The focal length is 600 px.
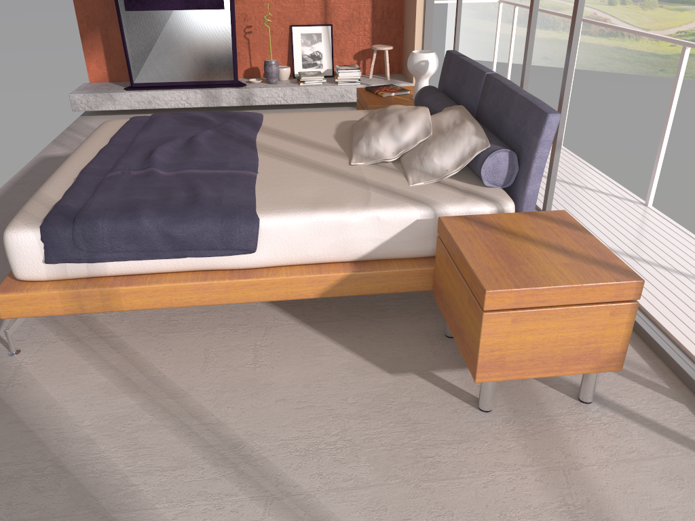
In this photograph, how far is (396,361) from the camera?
258cm

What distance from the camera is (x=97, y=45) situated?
21.1 feet

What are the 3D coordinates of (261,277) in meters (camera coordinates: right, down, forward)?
(-0.37, 0.07, 2.62)

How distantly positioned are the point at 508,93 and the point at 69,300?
226cm

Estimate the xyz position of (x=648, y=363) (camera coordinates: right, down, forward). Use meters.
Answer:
(1.28, 0.44, 2.56)

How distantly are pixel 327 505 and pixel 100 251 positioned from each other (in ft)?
4.57

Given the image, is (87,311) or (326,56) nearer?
(87,311)

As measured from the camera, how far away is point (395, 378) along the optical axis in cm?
248

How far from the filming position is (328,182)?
290cm

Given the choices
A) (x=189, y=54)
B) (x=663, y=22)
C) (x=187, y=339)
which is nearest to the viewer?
(x=187, y=339)

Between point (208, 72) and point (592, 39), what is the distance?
1832cm

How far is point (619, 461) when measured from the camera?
2074 millimetres

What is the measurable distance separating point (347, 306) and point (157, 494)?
1309mm

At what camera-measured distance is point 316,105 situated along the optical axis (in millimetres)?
6744

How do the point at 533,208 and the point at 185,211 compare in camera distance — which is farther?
the point at 533,208

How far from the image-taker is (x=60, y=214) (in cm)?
255

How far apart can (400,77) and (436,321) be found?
4.54m

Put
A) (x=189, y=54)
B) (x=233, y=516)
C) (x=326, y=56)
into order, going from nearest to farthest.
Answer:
1. (x=233, y=516)
2. (x=189, y=54)
3. (x=326, y=56)

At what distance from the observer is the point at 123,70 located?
6.59m

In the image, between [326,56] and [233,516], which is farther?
[326,56]

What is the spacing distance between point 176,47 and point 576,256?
5143 mm

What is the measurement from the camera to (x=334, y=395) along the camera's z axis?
7.83ft

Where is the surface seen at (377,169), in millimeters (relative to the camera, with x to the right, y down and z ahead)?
(154, -462, 3066)
